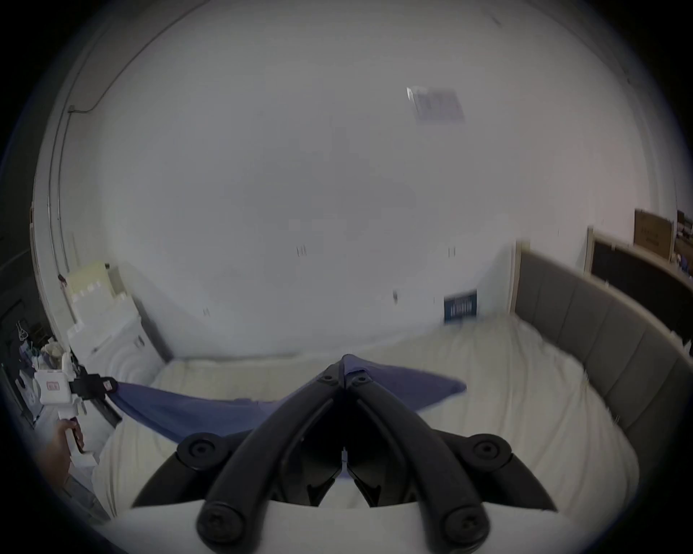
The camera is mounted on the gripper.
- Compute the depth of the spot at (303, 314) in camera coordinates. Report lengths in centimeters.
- 88.7 cm.
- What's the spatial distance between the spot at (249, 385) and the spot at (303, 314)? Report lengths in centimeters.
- 39.6 cm.
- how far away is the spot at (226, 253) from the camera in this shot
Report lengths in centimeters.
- 80.6 cm.
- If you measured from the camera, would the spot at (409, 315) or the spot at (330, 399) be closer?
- The spot at (330, 399).
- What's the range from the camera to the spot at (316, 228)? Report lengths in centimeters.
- 76.5 cm.
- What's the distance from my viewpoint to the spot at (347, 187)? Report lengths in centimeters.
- 71.0 cm.
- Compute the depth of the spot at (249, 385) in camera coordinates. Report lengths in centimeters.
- 72.3 cm.
